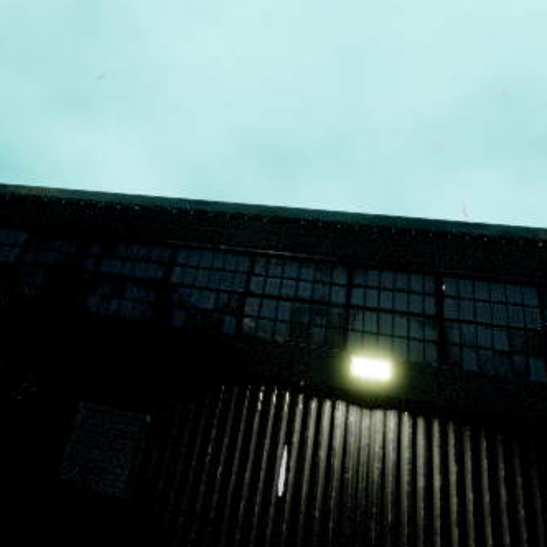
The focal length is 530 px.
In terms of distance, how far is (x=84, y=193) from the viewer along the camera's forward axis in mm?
8616

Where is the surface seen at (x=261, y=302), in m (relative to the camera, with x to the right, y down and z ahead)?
(-0.20, 0.42, 7.81)

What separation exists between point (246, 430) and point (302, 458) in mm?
734

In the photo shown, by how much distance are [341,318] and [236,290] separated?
1.55m

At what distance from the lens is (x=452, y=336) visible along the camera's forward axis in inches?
296

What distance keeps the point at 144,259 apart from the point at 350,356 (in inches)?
136

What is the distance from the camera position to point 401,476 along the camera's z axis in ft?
21.1

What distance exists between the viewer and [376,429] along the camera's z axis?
672 centimetres

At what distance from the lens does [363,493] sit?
6.34 m

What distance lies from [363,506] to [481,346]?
8.63 feet

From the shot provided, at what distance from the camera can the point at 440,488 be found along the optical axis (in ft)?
20.9

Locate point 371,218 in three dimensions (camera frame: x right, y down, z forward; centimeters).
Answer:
(142, -83, 820)

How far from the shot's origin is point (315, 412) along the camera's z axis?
6.81 metres

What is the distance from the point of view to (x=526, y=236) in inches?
315

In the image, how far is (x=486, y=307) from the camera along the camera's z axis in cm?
774

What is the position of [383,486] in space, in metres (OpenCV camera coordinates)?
(1.20, 2.41, 6.38)
